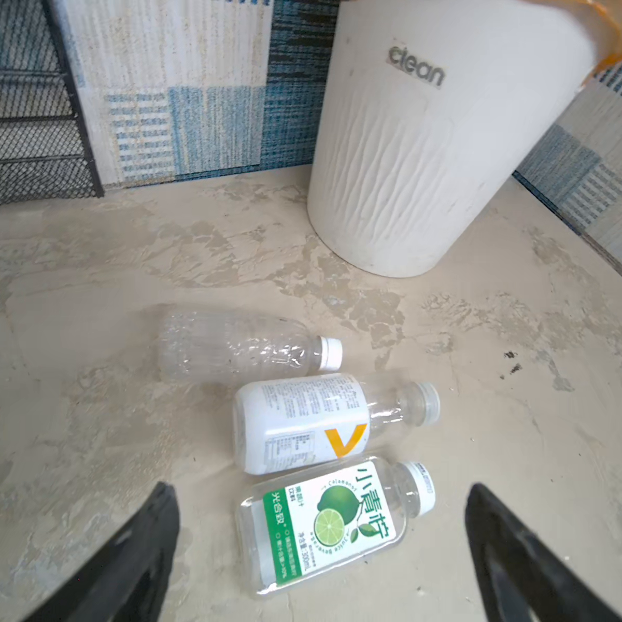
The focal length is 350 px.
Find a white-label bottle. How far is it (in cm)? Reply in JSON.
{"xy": [305, 422], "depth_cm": 26.2}
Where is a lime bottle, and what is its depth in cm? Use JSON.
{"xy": [322, 517], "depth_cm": 25.4}
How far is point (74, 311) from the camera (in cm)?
33.4
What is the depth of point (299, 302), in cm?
40.4
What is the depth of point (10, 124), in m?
0.344
